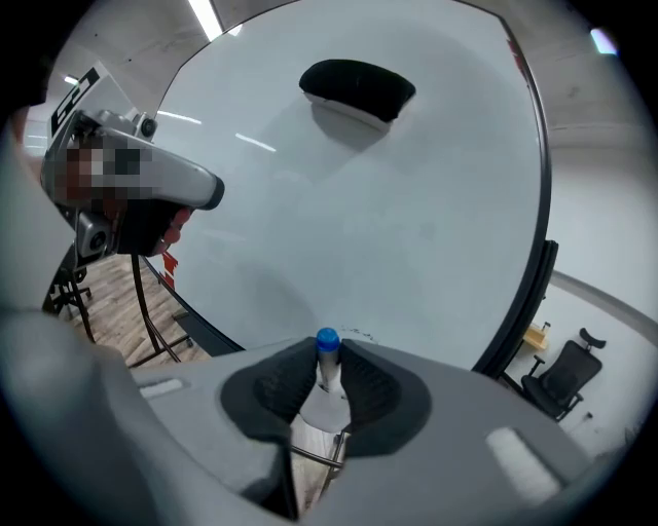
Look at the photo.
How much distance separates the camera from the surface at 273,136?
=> I'd say 16.0 centimetres.
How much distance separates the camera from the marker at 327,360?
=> I'd say 10.5 centimetres.
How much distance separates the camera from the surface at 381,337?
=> I'd say 16.9 centimetres.
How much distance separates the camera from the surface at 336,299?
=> I'd say 17.5 centimetres.
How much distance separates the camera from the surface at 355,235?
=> I'd say 15.7 centimetres.
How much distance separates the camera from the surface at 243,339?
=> I'd say 23.7 centimetres.
